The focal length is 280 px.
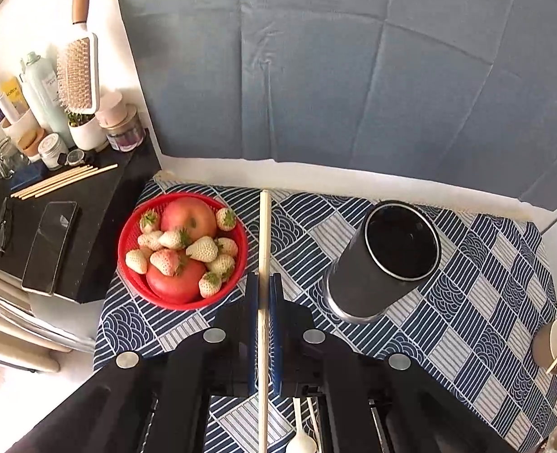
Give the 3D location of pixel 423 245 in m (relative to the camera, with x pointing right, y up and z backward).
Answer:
(0.182, -0.025, -0.316)

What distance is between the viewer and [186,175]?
0.569 m

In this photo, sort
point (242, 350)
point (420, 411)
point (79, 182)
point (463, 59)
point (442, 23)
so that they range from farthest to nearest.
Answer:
point (79, 182)
point (463, 59)
point (442, 23)
point (242, 350)
point (420, 411)

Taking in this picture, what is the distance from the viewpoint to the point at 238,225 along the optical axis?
398 mm

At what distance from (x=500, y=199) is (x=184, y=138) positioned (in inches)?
30.47

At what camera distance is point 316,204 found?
0.498 m

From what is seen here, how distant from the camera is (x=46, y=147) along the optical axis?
377 mm

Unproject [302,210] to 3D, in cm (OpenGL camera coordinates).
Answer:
(4.3, 2.8, -48.7)

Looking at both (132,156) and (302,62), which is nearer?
(302,62)

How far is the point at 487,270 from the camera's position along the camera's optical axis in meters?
0.456

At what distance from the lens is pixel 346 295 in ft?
1.181

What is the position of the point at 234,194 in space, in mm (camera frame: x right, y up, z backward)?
(-78, 57, -490)

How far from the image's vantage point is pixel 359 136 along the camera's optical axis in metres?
0.467

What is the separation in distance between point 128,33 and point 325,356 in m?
0.472

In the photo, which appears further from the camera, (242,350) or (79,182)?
(79,182)

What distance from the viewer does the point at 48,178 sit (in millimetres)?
399

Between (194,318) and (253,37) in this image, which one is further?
(194,318)

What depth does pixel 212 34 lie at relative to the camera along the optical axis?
1.046 feet

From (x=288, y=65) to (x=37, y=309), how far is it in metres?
0.908

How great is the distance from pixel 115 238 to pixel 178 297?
7.27 inches

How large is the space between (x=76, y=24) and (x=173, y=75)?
18.8 cm

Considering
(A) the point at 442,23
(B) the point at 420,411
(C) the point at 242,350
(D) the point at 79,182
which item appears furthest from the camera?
(D) the point at 79,182

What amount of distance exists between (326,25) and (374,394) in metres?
0.393
